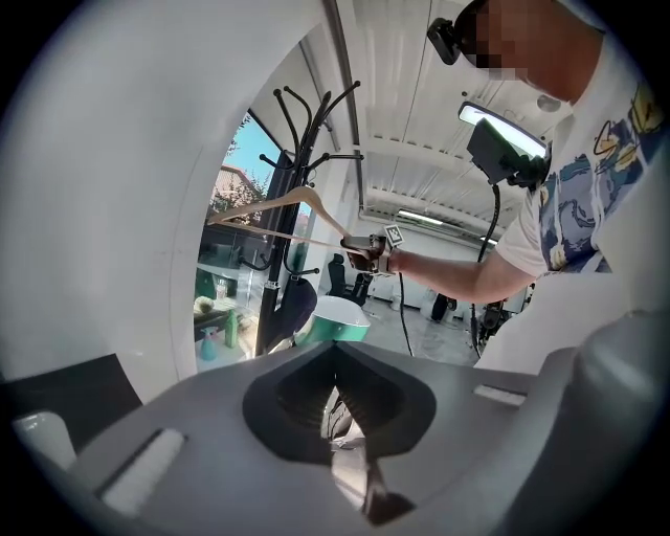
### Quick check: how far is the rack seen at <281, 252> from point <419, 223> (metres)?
~4.20 m

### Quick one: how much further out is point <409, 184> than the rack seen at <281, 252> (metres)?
~2.22 m

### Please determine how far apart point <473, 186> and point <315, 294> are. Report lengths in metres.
~3.06 m

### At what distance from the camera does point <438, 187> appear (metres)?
~2.42 m

